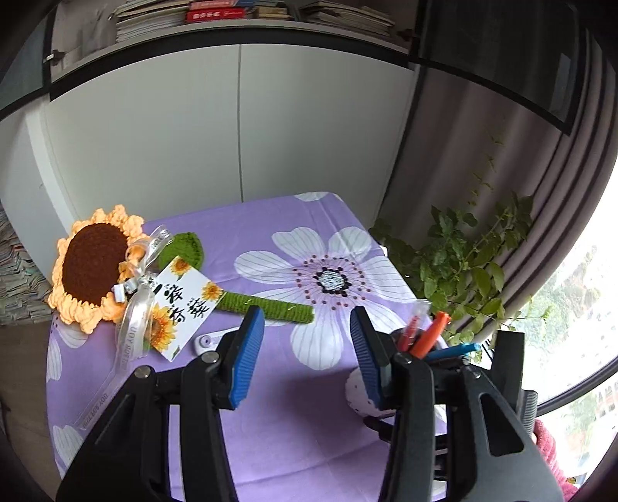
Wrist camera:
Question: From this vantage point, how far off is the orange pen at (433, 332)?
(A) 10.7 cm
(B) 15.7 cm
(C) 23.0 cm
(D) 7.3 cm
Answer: (B)

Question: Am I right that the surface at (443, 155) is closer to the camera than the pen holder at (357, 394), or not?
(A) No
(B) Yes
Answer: (A)

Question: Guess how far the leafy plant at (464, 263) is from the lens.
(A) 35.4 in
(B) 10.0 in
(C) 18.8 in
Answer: (C)

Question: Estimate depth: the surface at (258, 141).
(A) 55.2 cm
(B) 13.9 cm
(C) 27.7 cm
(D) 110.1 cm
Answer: (A)

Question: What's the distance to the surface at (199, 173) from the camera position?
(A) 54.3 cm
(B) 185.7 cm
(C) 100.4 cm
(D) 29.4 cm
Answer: (A)

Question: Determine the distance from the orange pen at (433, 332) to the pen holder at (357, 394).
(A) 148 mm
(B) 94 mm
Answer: (B)

